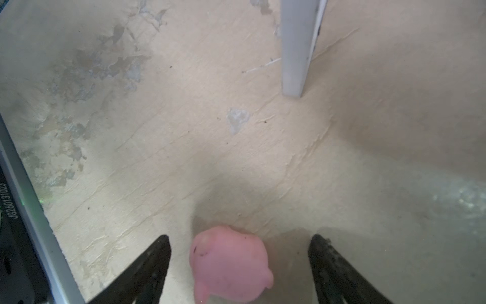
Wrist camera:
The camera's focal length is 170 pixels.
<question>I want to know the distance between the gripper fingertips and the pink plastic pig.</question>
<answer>approx. 1.0 cm</answer>
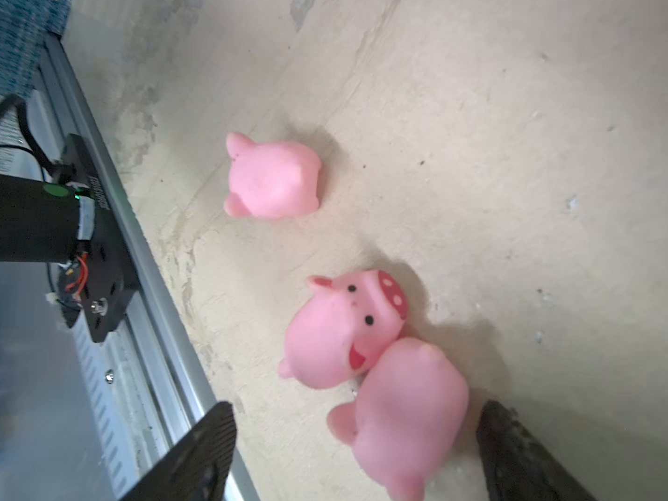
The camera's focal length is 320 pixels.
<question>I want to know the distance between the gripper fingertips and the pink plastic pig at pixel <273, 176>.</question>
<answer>approx. 8.6 cm</answer>
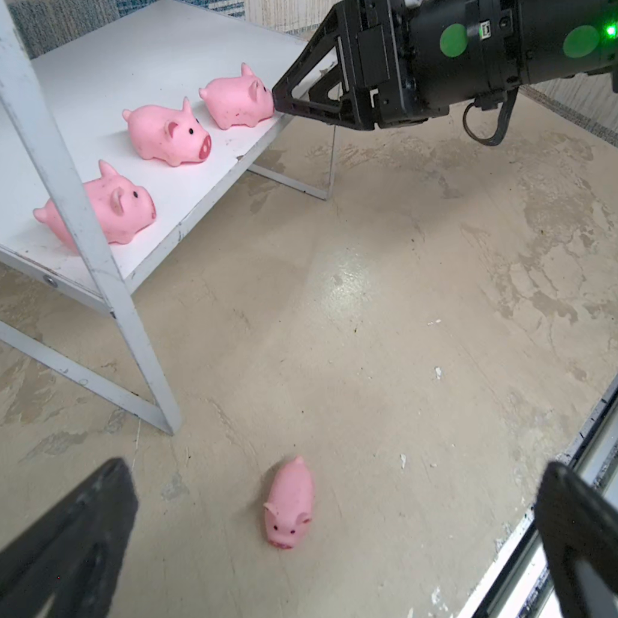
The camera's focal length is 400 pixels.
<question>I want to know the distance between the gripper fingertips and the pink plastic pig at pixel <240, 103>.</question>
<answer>approx. 23.6 cm</answer>
